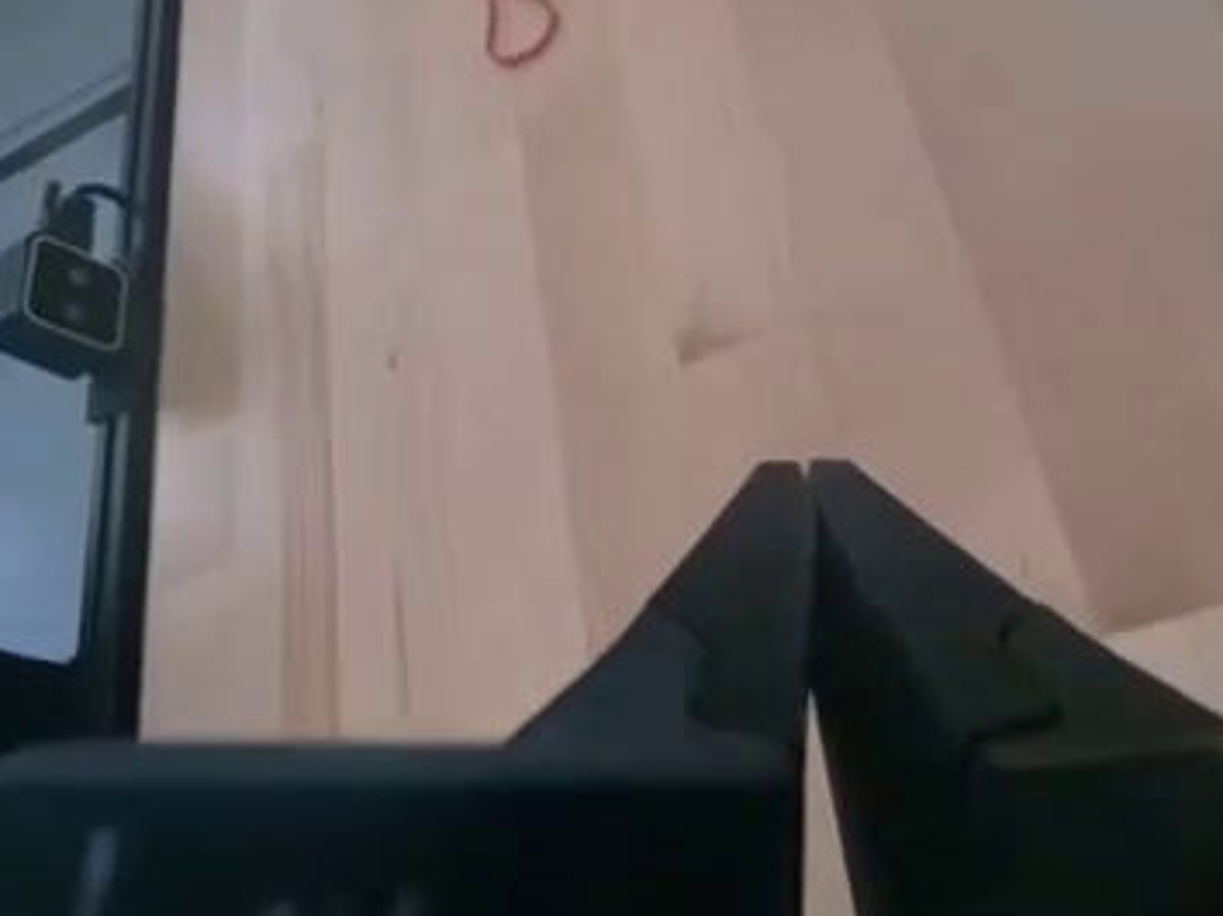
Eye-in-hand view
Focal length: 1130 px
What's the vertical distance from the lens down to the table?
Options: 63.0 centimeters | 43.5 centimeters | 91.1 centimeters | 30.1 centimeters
30.1 centimeters
